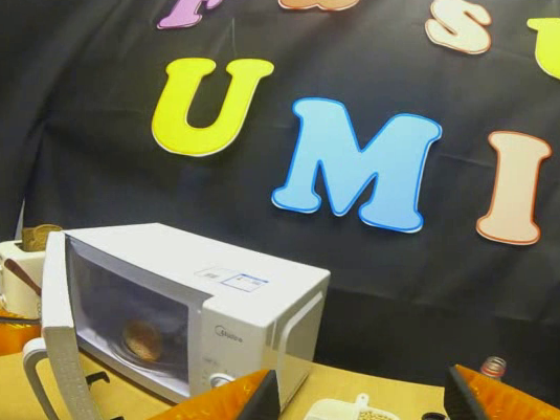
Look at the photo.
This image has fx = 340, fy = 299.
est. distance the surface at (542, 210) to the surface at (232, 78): 87.2 cm
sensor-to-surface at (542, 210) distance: 58.3 cm
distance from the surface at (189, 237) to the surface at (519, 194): 72.9 cm
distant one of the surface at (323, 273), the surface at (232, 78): The surface at (232, 78)
